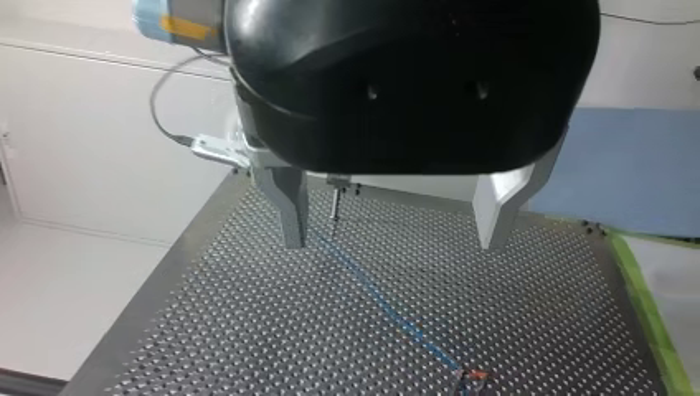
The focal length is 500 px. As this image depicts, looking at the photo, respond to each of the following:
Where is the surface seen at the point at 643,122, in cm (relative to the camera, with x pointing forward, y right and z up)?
(137.9, 78.7, 24.9)

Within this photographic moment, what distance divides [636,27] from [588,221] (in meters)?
0.70

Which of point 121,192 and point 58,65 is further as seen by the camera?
point 121,192

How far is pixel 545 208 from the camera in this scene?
3.743 ft

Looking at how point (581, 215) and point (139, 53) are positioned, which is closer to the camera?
point (581, 215)

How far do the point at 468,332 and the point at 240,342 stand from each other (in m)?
0.34

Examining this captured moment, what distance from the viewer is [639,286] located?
921 mm

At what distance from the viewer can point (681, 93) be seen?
149.9cm

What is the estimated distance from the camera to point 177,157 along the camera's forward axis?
5.530ft

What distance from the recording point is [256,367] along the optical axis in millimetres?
662

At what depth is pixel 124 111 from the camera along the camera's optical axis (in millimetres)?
1621

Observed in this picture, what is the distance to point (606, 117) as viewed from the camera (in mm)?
1395

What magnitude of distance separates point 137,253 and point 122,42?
73.7cm

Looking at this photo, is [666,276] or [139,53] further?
[139,53]

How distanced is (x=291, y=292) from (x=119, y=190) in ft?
4.12

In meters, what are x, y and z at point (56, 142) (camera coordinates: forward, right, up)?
(1.720, -1.020, 0.242)

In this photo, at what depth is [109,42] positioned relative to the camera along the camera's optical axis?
162.1cm
